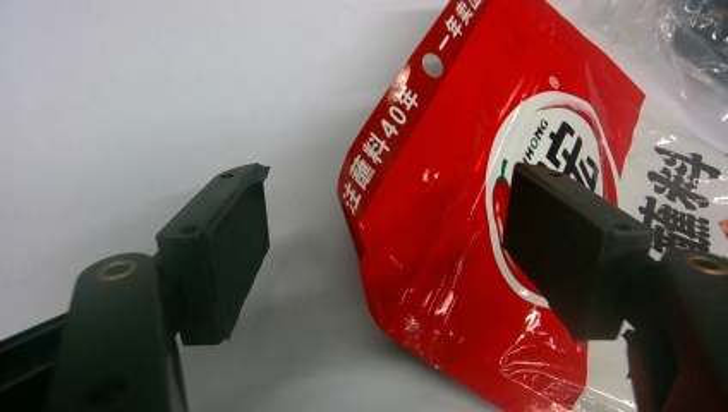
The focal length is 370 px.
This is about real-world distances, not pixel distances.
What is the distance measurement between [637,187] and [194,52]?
0.18m

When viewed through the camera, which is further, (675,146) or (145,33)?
(675,146)

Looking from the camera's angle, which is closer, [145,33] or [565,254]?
[565,254]

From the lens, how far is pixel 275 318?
10.6cm

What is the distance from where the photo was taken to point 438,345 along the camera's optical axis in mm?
104

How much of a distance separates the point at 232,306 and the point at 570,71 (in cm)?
15.6

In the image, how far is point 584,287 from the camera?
7.5 cm

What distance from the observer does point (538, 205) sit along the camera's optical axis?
0.293ft

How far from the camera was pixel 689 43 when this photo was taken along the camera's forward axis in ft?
0.62

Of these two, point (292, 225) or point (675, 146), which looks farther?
point (675, 146)

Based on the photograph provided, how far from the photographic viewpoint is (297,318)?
0.353 ft

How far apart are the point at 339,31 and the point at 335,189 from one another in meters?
0.07

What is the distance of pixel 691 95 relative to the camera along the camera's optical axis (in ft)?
0.62

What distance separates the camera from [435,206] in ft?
0.36

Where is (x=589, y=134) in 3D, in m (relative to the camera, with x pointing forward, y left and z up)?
(0.148, -0.091, 0.028)

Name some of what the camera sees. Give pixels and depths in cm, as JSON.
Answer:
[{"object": "glossy red packet", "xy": [498, 213], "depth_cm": 12.2}]

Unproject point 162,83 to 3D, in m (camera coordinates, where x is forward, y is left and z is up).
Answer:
(0.128, 0.069, 0.042)

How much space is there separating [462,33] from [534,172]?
62 millimetres
